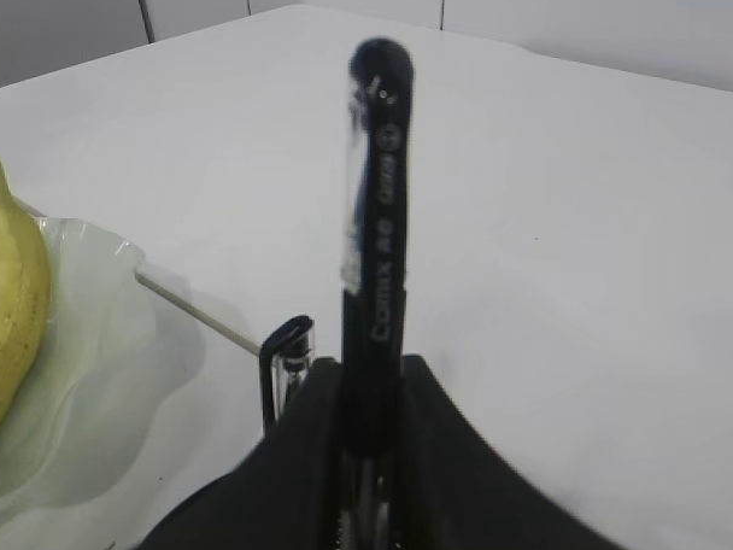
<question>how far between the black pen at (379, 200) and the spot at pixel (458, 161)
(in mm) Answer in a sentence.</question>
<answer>As the crow flies, the black pen at (379, 200) to the spot at pixel (458, 161) is 449 mm.</answer>
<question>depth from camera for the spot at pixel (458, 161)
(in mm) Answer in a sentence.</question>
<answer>The z-distance from the camera to the spot at pixel (458, 161) is 524 mm.</answer>
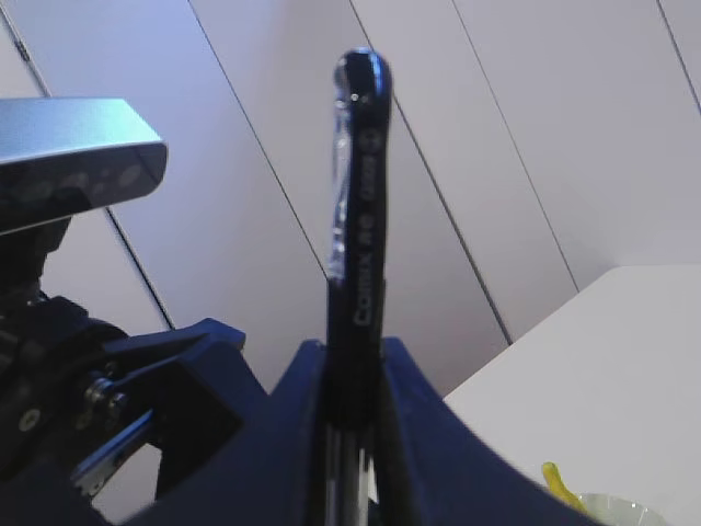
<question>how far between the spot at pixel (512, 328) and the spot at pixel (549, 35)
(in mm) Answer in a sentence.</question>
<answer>As the crow flies, the spot at pixel (512, 328) to the spot at pixel (549, 35) is 895 mm.</answer>
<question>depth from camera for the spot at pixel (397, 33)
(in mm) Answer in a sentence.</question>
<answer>The z-distance from the camera to the spot at pixel (397, 33) is 1449 mm.</answer>
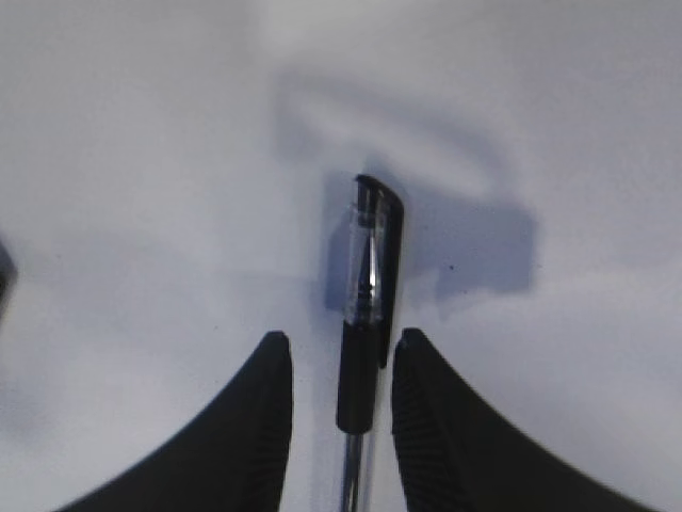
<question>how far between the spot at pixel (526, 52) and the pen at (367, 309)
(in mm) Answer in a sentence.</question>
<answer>As the crow flies, the spot at pixel (526, 52) to the pen at (367, 309) is 73 mm.</answer>
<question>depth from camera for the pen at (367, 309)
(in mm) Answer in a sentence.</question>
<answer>The z-distance from the camera to the pen at (367, 309) is 134 mm.</answer>
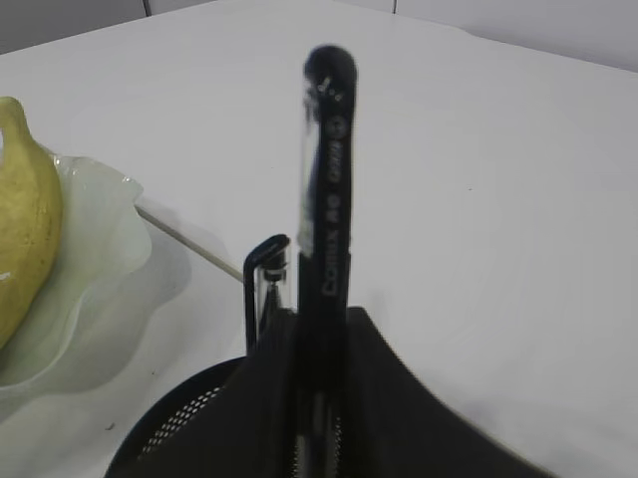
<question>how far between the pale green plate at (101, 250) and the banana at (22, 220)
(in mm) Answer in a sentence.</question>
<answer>As the crow flies, the pale green plate at (101, 250) to the banana at (22, 220) is 50 mm.</answer>
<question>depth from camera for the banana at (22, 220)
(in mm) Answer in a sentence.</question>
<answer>The z-distance from the camera to the banana at (22, 220) is 309 mm.</answer>
